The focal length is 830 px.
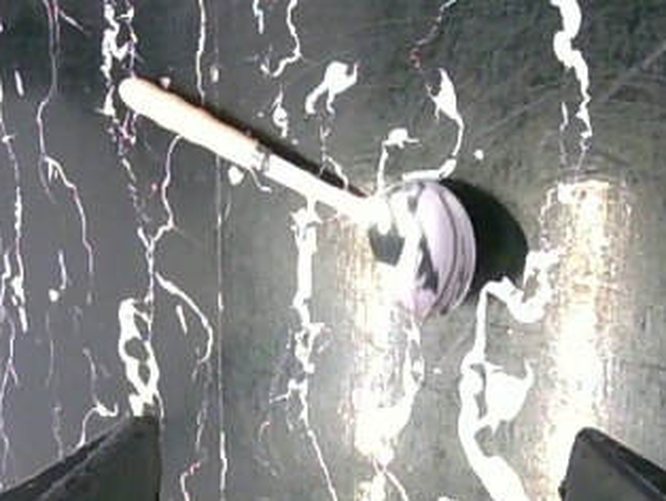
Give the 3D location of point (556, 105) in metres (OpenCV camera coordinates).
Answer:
(0.058, -0.037, 0.218)

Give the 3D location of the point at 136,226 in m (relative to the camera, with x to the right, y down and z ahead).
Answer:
(-0.079, -0.009, 0.340)

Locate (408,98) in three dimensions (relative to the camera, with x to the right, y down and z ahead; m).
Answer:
(0.022, -0.044, 0.248)

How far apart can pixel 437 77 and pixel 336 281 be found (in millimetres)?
73

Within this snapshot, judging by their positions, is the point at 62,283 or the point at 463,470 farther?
the point at 62,283

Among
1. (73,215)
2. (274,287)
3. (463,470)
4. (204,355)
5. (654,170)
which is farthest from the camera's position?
(73,215)

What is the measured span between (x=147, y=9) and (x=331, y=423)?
0.167 m

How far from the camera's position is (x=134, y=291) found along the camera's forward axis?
13.58 inches

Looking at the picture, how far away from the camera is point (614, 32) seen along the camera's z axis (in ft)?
0.678

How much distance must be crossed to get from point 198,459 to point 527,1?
8.40 inches

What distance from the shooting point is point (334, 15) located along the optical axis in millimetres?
263

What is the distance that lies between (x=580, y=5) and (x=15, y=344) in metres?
0.318

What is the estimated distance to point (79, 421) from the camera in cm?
38.6

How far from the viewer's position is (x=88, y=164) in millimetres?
356

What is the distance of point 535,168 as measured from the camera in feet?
0.734

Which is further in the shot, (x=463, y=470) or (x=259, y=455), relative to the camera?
(x=259, y=455)

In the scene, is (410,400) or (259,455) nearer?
(410,400)

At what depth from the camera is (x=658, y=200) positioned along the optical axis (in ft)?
0.665

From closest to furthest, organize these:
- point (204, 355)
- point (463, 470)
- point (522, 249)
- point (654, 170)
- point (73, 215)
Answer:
1. point (654, 170)
2. point (522, 249)
3. point (463, 470)
4. point (204, 355)
5. point (73, 215)

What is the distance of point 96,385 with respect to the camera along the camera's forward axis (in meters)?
0.372

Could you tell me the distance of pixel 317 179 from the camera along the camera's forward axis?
0.890ft

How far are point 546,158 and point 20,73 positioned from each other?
0.258m

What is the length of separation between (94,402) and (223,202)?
131mm
